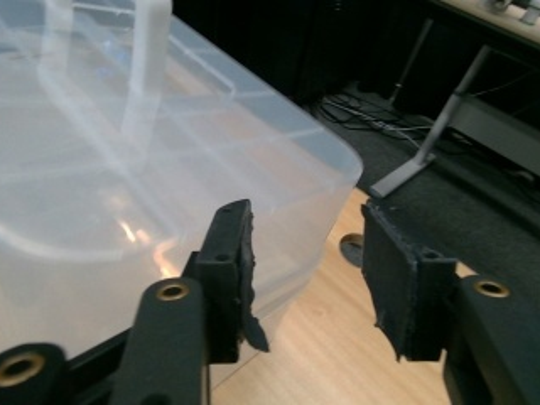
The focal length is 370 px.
Input: If I'm looking through this camera, how far away is pixel x=461, y=206? Report lengths in metres. Round it. Tell me briefly.
Output: Roughly 1.6m.
Input: Work out how far pixel x=429, y=139 is from the camera's viewpoint. Report lengths in metres. Round it. Answer in a sentence.
Output: I'd say 1.6m.
Input: Please report the distance between the lens and pixel x=383, y=191. Report lengths in metres. Round it. Tell me briefly.
Output: 1.5m from the camera.
Input: What's the camera's distance to pixel x=321, y=71? Report lengths in metres. Round it. Tell me briefly.
Output: Roughly 1.7m from the viewpoint.
Input: Would you say pixel x=529, y=75 sits under 3m away from the camera?
Output: yes
